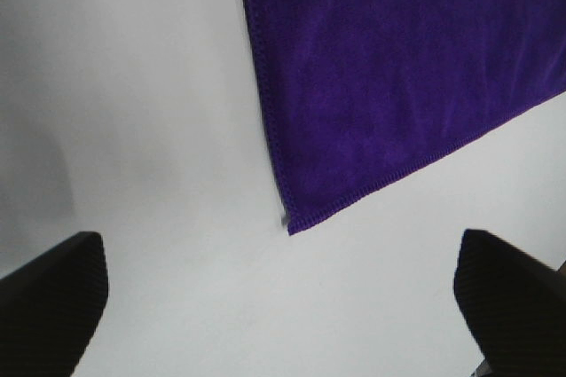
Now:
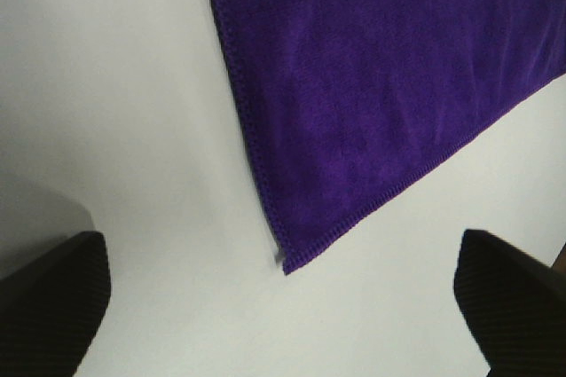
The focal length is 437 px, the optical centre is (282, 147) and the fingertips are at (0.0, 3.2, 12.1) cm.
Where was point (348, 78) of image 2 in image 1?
[360, 66]
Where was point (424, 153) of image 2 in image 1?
[430, 143]
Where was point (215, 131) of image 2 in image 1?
[236, 101]
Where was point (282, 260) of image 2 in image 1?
[288, 222]
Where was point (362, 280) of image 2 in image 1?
[361, 252]
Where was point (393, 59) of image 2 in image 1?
[405, 53]
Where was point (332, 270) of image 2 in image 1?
[333, 238]
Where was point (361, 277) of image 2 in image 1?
[360, 248]
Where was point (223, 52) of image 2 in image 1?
[249, 34]
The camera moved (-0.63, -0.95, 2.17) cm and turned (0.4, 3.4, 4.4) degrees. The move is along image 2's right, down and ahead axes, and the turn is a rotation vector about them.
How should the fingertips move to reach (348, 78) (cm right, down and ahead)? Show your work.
Same point in image 1: (360, 66)
Lens distortion: small
Without the rotation = (360, 66) rotated by (-0.4, -3.4, -4.4) degrees = (327, 65)
Parallax in x = 327 - 348 = -21 px
Pixels from centre = 327 - 282 = 45 px
Depth = (focal length * move right - pixels from centre * move ahead) / parallax = (437 * (-0.63) - 45 * 2.17) / (-21) = (-275.31 - 97.65) / (-21) = -372.96 / (-21) = 17.8 cm
Right of the camera = (x - centre x) * depth / focal length = (348 - 282) * 17.8 / 437 = 2.7 cm
Down from the camera = (y - centre y) * depth / focal length = (78 - 147) * 17.8 / 437 = -2.8 cm
From the fingertips = (right, down, depth) - fingertips = (2.7, -2.8, 17.8) - (0.0, 3.2, 12.1) = (2.7, -6.0, 5.7) cm
Between the fingers? no
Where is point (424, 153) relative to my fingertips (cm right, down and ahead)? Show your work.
Same point in image 1: (430, 143)
Lens distortion: small
Without the rotation = (430, 143) rotated by (-0.4, -3.4, -4.4) degrees = (401, 136)
Parallax in x = 401 - 424 = -23 px
Pixels from centre = 401 - 282 = 119 px
Depth = (focal length * move right - pixels from centre * move ahead) / parallax = (437 * (-0.63) - 119 * 2.17) / (-23) = (-275.31 - 258.23) / (-23) = -533.54 / (-23) = 23.2 cm
Right of the camera = (x - centre x) * depth / focal length = (424 - 282) * 23.2 / 437 = 7.5 cm
Down from the camera = (y - centre y) * depth / focal length = (153 - 147) * 23.2 / 437 = 0.3 cm
From the fingertips = (right, down, depth) - fingertips = (7.5, 0.3, 23.2) - (0.0, 3.2, 12.1) = (7.5, -2.9, 11.1) cm
Between the fingers? no
